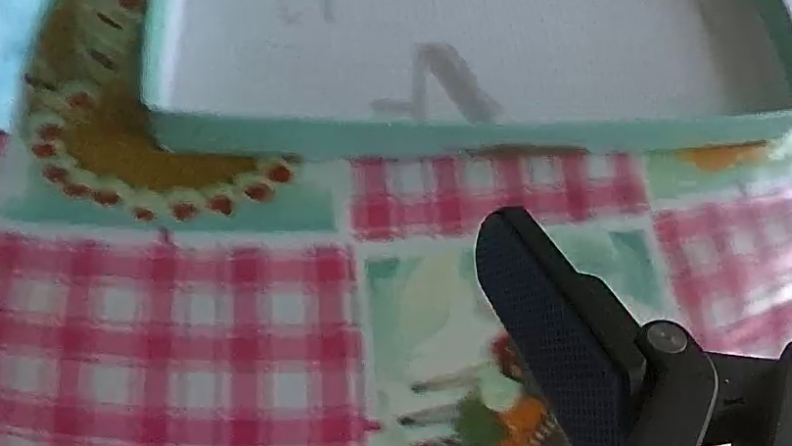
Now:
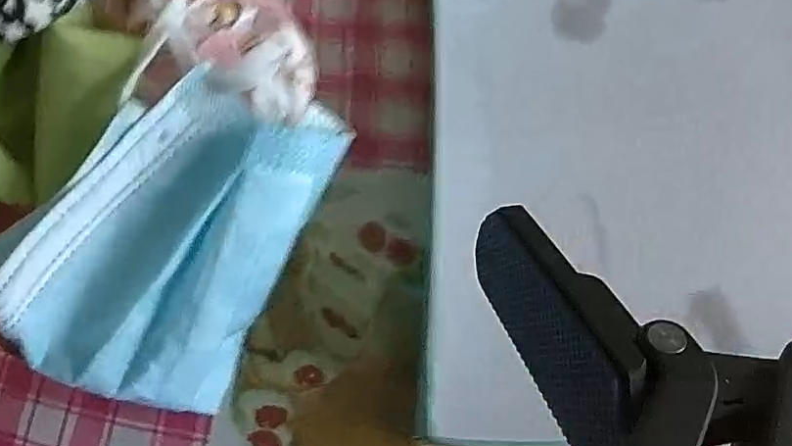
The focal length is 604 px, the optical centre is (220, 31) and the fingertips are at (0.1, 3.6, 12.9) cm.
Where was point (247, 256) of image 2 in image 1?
out of view
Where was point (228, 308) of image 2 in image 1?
[3, 26]
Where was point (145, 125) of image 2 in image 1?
out of view
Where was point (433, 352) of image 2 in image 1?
[147, 46]
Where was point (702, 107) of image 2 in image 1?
out of view
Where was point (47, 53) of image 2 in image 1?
out of view
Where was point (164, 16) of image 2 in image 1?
out of view
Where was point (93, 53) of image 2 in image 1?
out of view
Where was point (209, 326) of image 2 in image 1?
out of view
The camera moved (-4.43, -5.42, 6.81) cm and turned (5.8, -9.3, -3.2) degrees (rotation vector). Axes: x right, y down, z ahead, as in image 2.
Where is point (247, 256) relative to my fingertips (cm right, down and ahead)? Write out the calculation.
Match in image 1: out of view, so can't triangulate
Depth by eye ≈ 13.9 cm
Right of the camera ≈ 0.6 cm
Down from the camera ≈ 5.5 cm
Offset = (right, down, depth) - fingertips = (0.6, 5.5, 13.9) - (0.1, 3.6, 12.9) = (0.5, 1.9, 1.0) cm
Would closing now pinch that exact spot? no
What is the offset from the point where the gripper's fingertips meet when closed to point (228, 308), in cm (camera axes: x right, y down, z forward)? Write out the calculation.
Match in image 1: (3, 26)
Lens distortion: too large to triangulate
Depth by eye ≈ 13.8 cm
Right of the camera ≈ 0.2 cm
Down from the camera ≈ 6.8 cm
Offset = (right, down, depth) - fingertips = (0.2, 6.8, 13.8) - (0.1, 3.6, 12.9) = (0.1, 3.2, 0.9) cm
Would closing now pinch that exact spot? no
